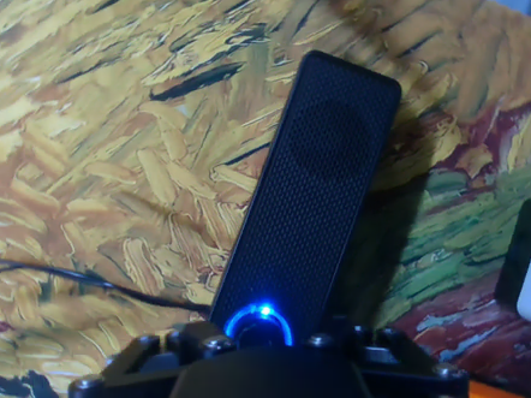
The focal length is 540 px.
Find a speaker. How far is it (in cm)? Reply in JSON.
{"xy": [338, 116], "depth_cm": 29.1}
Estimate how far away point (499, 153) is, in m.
0.342
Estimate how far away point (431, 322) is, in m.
0.337
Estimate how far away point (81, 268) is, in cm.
34.4
